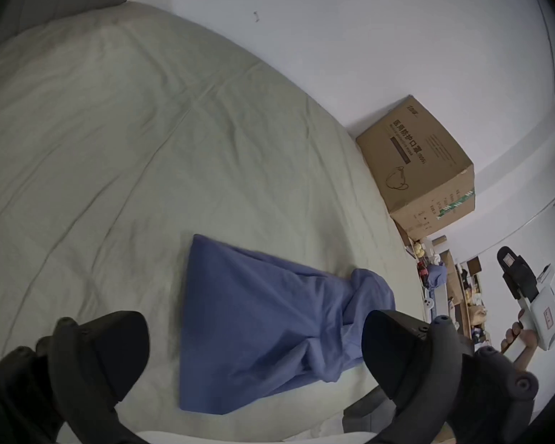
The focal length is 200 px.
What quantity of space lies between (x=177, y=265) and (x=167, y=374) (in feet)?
0.339

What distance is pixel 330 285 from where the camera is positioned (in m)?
0.275

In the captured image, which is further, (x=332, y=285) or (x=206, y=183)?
(x=332, y=285)

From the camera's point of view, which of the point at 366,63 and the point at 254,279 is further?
the point at 366,63

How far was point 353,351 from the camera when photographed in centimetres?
26.1

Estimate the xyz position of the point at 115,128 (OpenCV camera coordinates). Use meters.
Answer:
(-0.196, -0.115, 0.177)

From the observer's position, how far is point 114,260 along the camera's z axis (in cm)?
13.6

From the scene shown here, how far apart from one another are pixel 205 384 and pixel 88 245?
160mm

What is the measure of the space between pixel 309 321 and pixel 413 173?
959 millimetres

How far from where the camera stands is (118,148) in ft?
0.566

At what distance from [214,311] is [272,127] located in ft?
1.332

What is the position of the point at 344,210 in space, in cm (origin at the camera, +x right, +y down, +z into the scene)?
(17.1, -2.9, 49.8)

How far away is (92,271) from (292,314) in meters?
0.210

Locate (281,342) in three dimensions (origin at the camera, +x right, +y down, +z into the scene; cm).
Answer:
(0.7, 13.3, 19.9)

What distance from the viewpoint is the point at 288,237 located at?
1.005 ft

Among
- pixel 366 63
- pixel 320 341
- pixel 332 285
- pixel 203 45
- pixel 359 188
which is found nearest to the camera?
pixel 320 341

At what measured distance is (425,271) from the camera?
94.9 centimetres

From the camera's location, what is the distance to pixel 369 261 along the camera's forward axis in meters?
0.482

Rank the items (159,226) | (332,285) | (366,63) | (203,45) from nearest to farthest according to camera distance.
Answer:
(159,226) → (332,285) → (203,45) → (366,63)

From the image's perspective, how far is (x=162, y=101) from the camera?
0.806 feet

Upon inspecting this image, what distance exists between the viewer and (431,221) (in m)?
0.975

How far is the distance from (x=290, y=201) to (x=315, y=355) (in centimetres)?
24.3

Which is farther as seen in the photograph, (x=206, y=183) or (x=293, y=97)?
(x=293, y=97)
